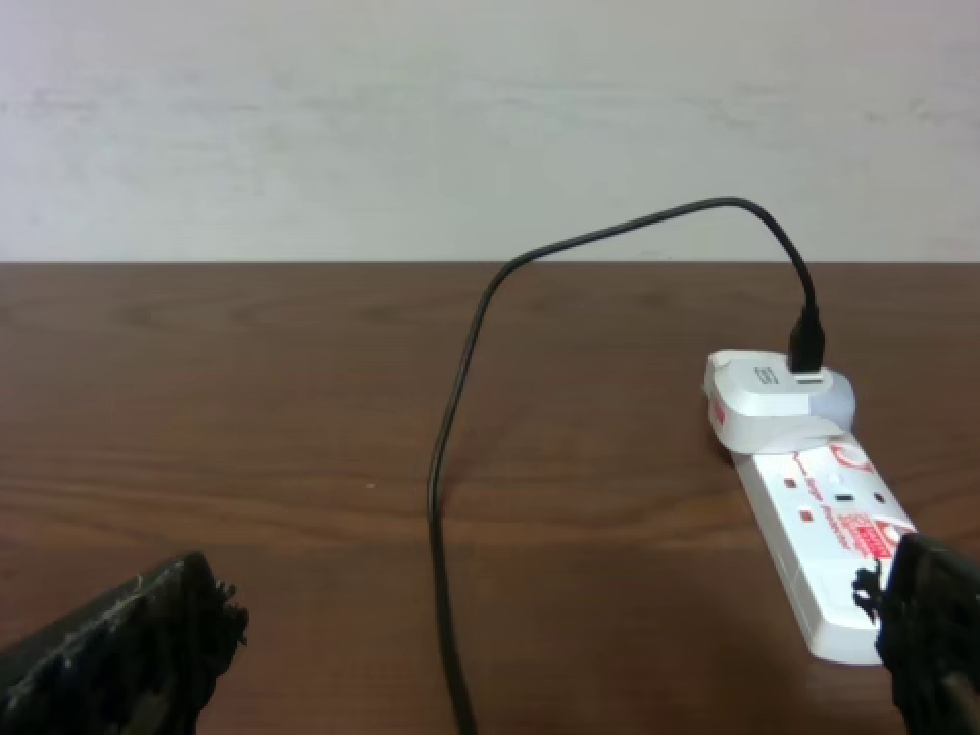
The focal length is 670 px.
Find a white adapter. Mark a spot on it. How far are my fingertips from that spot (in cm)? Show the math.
Where the fingertips would meet: at (535, 607), depth ≈ 9.5 cm
White adapter: at (831, 517), depth ≈ 29.8 cm
Ahead = object depth - fingertip depth = 29.8 - 9.5 = 20.3 cm
Right of the fingertips ≈ 13.3 cm
Down from the fingertips ≈ 3.5 cm
Straight-line distance = √(ahead² + right² + down²) = √(20.3² + 13.3² + 3.5²) = 24.5 cm
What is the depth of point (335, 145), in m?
0.568
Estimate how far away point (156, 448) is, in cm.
39.1
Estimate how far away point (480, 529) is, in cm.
33.2
